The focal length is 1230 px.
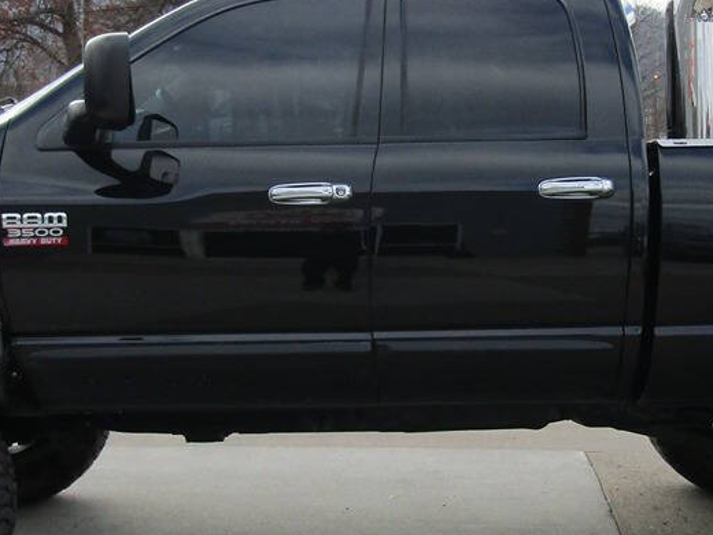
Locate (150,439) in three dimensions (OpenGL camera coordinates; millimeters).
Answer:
(-1121, -940, -6765)

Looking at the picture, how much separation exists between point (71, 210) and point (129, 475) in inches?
95.5

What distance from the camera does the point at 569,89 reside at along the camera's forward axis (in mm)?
3938

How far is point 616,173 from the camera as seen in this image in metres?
3.80

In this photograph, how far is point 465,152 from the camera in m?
3.84

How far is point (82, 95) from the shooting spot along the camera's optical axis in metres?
3.84

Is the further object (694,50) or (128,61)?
(694,50)

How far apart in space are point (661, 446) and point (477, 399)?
5.09 ft

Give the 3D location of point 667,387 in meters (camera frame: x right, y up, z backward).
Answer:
(1.01, -0.39, -3.94)

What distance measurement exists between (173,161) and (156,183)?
86 millimetres

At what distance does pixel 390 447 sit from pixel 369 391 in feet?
8.09

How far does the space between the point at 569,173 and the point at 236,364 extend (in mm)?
1194

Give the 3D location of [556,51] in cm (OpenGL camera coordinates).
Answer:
(65, 70, -398)

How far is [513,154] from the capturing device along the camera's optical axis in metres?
3.84

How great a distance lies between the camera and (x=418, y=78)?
393 cm

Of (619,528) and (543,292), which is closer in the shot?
(543,292)

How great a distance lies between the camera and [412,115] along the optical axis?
391cm

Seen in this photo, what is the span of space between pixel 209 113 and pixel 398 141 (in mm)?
605

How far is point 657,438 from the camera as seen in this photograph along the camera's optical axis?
4.90 m

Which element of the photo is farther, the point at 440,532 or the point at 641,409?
the point at 440,532

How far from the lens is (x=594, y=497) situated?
5.45 m
